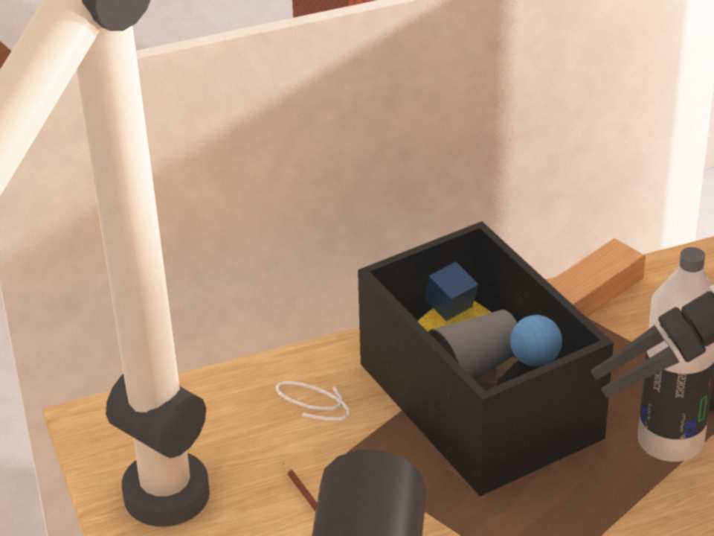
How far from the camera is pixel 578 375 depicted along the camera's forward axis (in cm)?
230.8

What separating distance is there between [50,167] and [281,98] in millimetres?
333

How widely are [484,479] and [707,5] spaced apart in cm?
84.3

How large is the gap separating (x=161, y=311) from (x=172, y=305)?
0.563 metres

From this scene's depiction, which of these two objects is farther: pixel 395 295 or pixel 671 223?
pixel 671 223

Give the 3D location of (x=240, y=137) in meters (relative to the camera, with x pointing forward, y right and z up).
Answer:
(2.551, -0.163, 0.183)

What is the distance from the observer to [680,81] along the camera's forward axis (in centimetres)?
277.7

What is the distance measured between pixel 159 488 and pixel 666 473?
655mm

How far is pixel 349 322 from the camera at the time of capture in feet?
9.300

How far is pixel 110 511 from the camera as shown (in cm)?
233.6

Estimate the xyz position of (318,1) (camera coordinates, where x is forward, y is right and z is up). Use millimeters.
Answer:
(4008, -84, 586)

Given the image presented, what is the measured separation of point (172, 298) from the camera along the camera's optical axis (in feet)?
8.800

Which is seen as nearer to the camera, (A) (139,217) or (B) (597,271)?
(A) (139,217)

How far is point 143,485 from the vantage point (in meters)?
2.311

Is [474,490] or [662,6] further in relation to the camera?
[662,6]

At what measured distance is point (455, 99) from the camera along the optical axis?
8.678ft

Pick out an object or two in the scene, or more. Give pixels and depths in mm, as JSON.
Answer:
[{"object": "bottle", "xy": [678, 385], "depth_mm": 2295}]

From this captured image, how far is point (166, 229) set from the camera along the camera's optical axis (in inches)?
102.45
